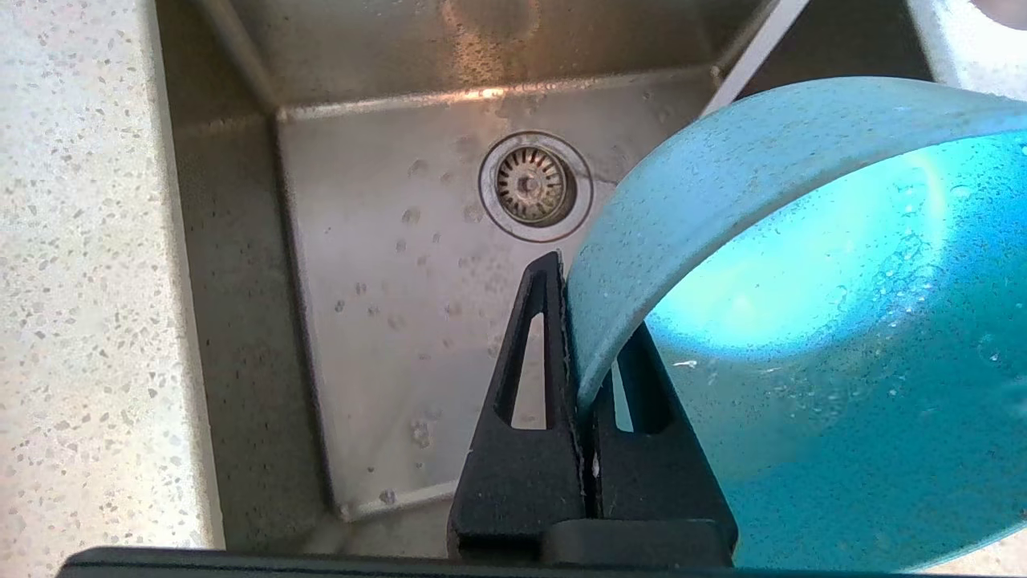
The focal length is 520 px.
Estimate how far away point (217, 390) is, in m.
0.28
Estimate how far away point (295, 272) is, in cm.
47.6
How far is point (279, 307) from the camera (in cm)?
41.6
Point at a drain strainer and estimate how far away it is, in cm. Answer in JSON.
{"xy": [536, 179], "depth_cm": 53.7}
